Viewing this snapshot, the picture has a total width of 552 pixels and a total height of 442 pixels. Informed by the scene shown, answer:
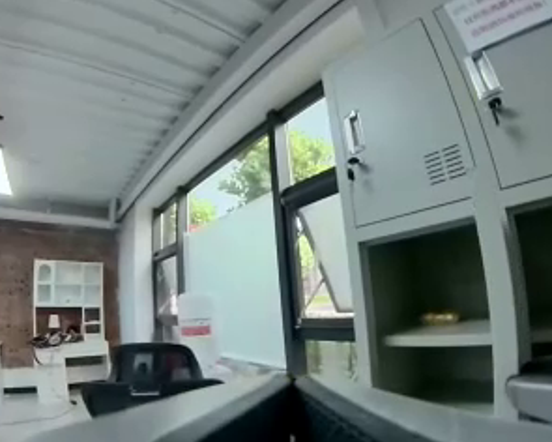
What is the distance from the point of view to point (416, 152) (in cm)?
49.4

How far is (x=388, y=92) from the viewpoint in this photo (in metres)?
0.552

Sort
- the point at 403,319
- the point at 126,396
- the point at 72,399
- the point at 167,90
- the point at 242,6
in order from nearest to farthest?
1. the point at 403,319
2. the point at 126,396
3. the point at 242,6
4. the point at 167,90
5. the point at 72,399

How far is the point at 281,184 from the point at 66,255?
12.055 feet

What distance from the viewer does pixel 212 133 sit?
2.259 metres

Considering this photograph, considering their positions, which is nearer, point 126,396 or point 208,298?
point 126,396

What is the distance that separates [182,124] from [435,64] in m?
2.257

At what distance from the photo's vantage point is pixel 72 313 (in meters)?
3.447

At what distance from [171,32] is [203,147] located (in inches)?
40.20

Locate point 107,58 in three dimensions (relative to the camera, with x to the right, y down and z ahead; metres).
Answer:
(-1.180, -1.136, 1.684)

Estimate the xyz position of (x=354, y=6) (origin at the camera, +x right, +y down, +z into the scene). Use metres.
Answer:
(0.378, -1.083, 1.200)

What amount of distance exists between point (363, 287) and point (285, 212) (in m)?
1.280

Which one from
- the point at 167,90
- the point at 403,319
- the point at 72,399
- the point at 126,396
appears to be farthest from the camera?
the point at 72,399

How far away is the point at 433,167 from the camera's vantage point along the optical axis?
1.534 feet

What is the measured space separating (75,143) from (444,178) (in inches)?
128.43

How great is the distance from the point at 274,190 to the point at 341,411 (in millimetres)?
1817

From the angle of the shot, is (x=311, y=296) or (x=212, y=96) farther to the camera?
(x=212, y=96)

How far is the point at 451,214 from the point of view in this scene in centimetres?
43.3

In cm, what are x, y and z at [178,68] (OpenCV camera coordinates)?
(-72.1, -112.4, 190.4)

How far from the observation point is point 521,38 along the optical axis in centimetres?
34.6

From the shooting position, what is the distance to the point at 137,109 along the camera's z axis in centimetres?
228.3

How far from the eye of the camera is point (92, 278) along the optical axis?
12.384 feet

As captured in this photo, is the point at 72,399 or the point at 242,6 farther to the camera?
the point at 72,399
